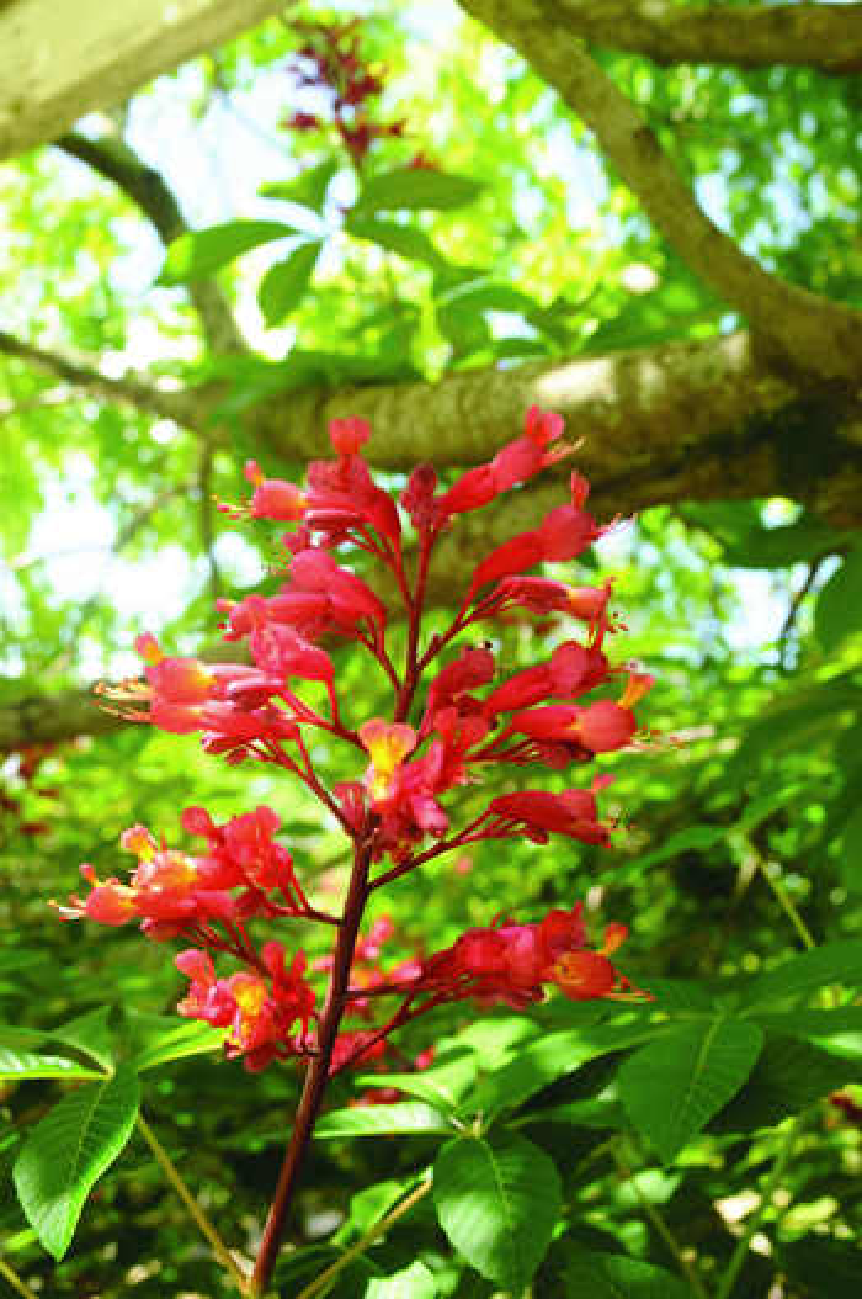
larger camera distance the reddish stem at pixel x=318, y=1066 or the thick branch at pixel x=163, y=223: thick branch
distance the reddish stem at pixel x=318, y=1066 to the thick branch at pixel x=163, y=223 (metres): 1.028
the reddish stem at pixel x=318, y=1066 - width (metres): 0.005
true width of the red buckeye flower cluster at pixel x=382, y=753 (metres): 0.142
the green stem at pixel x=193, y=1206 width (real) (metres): 0.003
